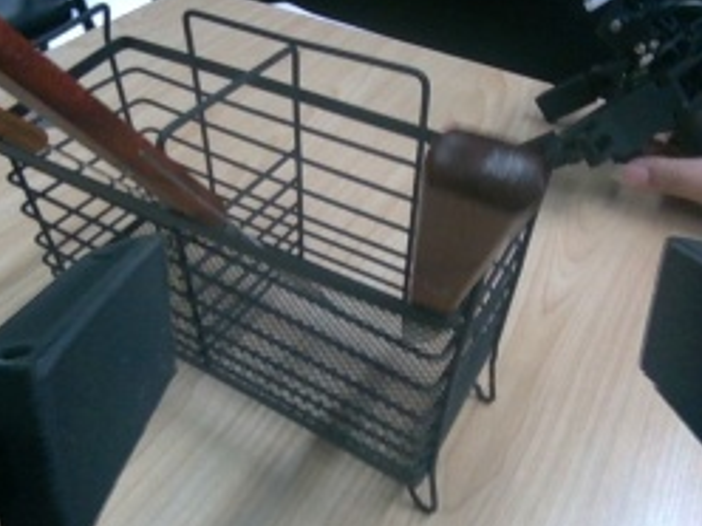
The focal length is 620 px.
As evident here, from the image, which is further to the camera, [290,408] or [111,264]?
[290,408]

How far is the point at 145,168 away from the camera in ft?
0.562

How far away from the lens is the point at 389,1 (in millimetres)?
1493

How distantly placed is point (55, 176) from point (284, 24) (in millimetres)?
418

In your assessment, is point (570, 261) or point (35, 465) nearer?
point (35, 465)

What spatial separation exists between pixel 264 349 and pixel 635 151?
257mm

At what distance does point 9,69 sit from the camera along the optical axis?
0.434 feet

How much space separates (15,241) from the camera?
14.54 inches

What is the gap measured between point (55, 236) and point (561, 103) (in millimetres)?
363

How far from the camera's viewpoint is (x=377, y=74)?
52.2 centimetres

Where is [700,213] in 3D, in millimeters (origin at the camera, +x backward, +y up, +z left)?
(-397, 32, -228)

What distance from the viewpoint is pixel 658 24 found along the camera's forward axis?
345mm

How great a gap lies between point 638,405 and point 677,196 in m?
0.180

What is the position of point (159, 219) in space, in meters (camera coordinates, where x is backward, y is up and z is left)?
(-0.202, 0.014, 0.063)

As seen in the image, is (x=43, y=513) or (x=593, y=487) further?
(x=593, y=487)

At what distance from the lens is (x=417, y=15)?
1468 mm

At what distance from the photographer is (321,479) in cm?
26.8
